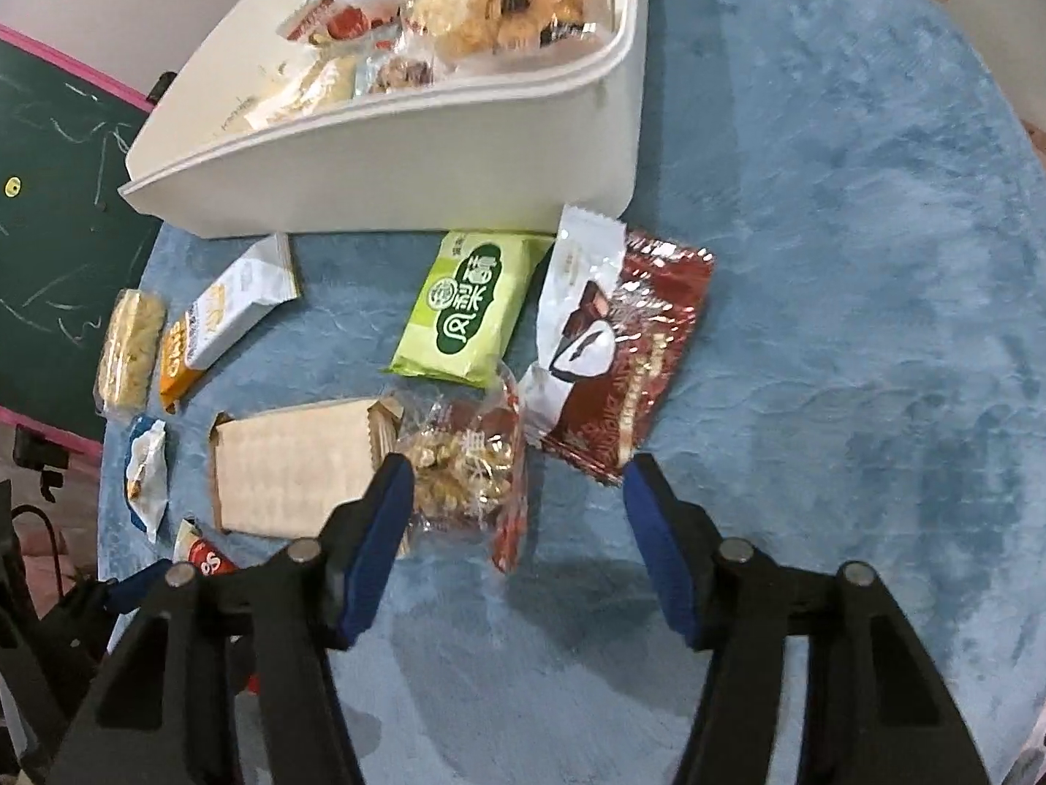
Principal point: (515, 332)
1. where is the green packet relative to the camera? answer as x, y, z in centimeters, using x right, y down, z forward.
[-1.7, -1.5, 16.1]
